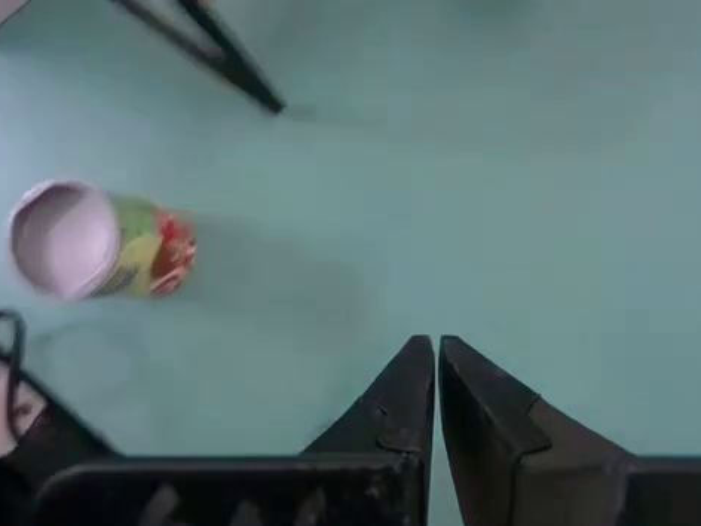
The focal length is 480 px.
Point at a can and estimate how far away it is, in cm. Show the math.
Location: (98, 244)
Opposite edges: (102, 190), (102, 294)
Size in the image = 294 - 190 = 104 px
Physical size ≈ 5.5 cm
Depth = focal length · physical size / size in the image = 480 · 5.5 / 104 = 25.4 cm
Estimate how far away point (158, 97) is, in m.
0.331
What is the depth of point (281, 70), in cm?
32.8
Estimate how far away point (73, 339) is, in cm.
32.7
